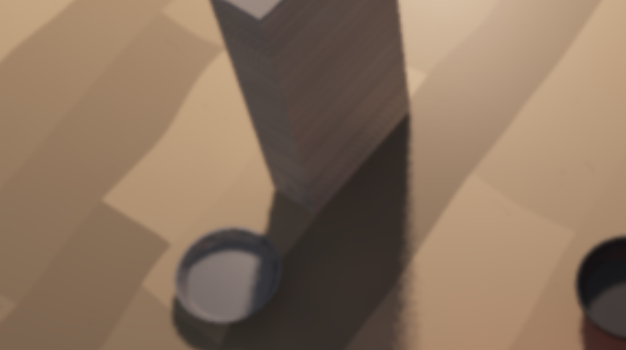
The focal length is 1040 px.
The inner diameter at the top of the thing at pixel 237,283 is 47 millimetres.
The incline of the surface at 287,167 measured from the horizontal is 90°.
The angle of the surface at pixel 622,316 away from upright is 90°.
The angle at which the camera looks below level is 57°.
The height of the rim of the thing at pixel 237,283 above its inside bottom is 6 millimetres.
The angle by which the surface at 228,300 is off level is 0°.
